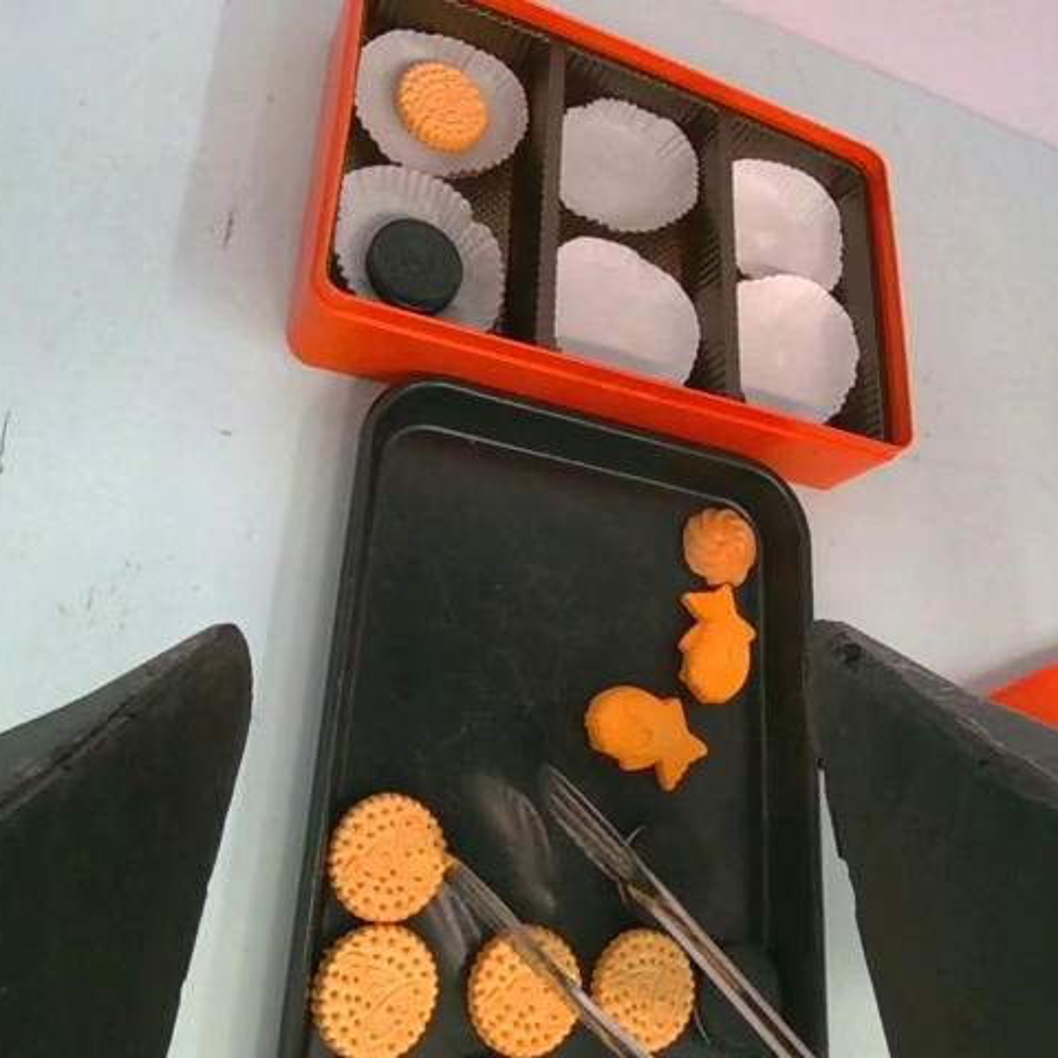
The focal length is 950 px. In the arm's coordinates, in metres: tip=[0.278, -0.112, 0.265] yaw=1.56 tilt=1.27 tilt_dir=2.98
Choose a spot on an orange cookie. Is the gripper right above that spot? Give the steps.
Orange cookie: pixel (371, 986)
Spot straight below the gripper: (249, 785)
Error right in the image ≈ 0.051 m
Error up in the image ≈ -0.072 m
Image right, in the arm's axes = (cos(yaw), sin(yaw)) = (cos(1.56), sin(1.56)) = (0.011, 1.000)
Image up, in the arm's axes = (-sin(yaw), cos(yaw)) = (-1.000, 0.011)
Move = error right × image right + error up × image up = 0.051 × (0.011, 1.000) + (-0.072) × (-1.000, 0.011) = (0.073, 0.050) m
Target = tip + move = (0.278, -0.112) + (0.073, 0.050) = (0.351, -0.062) m
Distance to move = √(0.073² + 0.050²) = 0.088 m
Lined up (within 0.02 m)? 0.088 ≥ 0.02, so no
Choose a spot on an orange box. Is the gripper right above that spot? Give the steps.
Orange box: pixel (358, 336)
Spot straight below the gripper: (249, 785)
Error right in the image ≈ 0.020 m
Error up in the image ≈ 0.181 m
Image right, in the arm's axes = (cos(yaw), sin(yaw)) = (cos(1.56), sin(1.56)) = (0.011, 1.000)
Image up, in the arm's axes = (-sin(yaw), cos(yaw)) = (-1.000, 0.011)
Move = error right × image right + error up × image up = 0.020 × (0.011, 1.000) + 0.181 × (-1.000, 0.011) = (-0.181, 0.022) m
Target = tip + move = (0.278, -0.112) + (-0.181, 0.022) = (0.097, -0.090) m
Distance to move = √((-0.181)² + 0.022²) = 0.182 m
Lined up (within 0.02 m)? 0.182 ≥ 0.02, so no
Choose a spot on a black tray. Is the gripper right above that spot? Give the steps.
Black tray: pixel (514, 571)
Spot straight below the gripper: (249, 785)
Error right in the image ≈ 0.110 m
Error up in the image ≈ 0.100 m
Image right, in the arm's axes = (cos(yaw), sin(yaw)) = (cos(1.56), sin(1.56)) = (0.011, 1.000)
Image up, in the arm's axes = (-sin(yaw), cos(yaw)) = (-1.000, 0.011)
Move = error right × image right + error up × image up = 0.110 × (0.011, 1.000) + 0.100 × (-1.000, 0.011) = (-0.099, 0.111) m
Target = tip + move = (0.278, -0.112) + (-0.099, 0.111) = (0.179, -0.001) m
Distance to move = √((-0.099)² + 0.111²) = 0.149 m
Lined up (within 0.02 m)? 0.149 ≥ 0.02, so no
